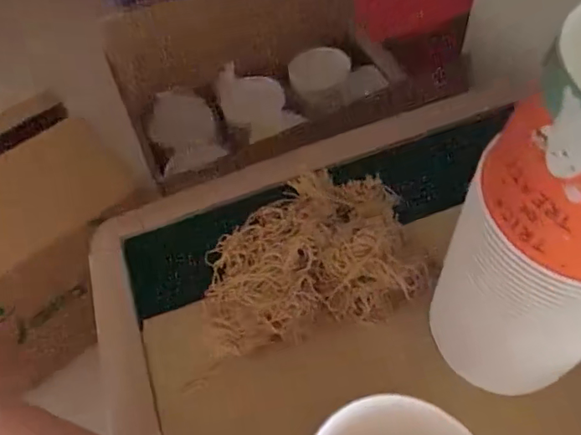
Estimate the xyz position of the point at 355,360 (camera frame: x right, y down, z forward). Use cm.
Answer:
(8.1, 17.9, 64.5)

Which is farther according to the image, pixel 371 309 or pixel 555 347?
pixel 371 309

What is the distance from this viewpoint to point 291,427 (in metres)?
0.633

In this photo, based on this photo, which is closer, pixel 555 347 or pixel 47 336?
pixel 555 347

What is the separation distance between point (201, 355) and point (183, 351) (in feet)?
0.072

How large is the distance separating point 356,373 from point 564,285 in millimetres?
279

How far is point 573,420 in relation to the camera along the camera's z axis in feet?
1.931

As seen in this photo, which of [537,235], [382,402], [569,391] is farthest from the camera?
[569,391]

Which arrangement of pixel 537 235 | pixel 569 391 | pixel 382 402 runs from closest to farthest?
pixel 537 235
pixel 382 402
pixel 569 391

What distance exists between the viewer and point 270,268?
0.655 metres

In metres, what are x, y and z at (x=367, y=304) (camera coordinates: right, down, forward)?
(0.095, 0.106, 0.633)

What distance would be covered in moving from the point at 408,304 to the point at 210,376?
10.11 inches

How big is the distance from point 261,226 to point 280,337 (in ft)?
0.505

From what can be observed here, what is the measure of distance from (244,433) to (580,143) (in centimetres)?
50.2

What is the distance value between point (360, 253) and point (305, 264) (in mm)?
69

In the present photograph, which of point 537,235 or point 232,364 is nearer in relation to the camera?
point 537,235

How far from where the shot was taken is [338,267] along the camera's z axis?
628mm

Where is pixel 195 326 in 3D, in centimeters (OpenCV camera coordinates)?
(-11.7, 13.5, 63.7)

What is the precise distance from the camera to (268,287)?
0.643 m

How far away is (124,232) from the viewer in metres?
0.755

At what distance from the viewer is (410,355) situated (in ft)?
2.113

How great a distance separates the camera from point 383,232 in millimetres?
627

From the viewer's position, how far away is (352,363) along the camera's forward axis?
64.6cm
